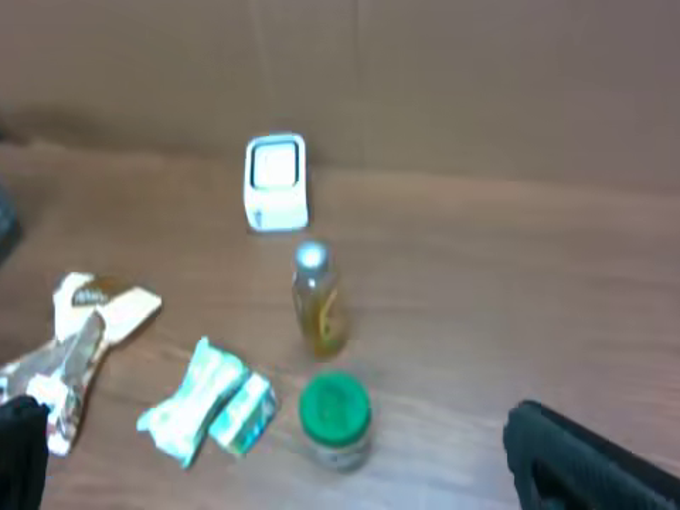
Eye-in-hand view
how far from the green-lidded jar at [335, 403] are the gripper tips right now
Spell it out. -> Thirty-four centimetres
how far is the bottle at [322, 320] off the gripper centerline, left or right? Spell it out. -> Right three centimetres
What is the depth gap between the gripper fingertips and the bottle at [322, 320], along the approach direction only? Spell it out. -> Thirty-three centimetres
